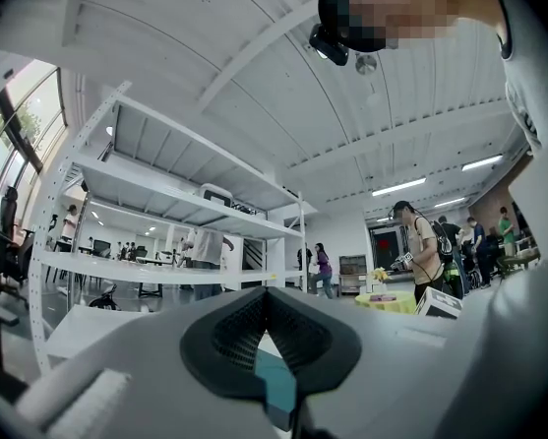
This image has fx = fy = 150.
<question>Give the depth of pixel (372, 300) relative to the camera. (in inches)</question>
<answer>about 43.2 in</answer>
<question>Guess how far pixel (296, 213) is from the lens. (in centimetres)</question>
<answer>about 469.4 cm</answer>
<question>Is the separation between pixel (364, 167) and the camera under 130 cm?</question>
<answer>no</answer>
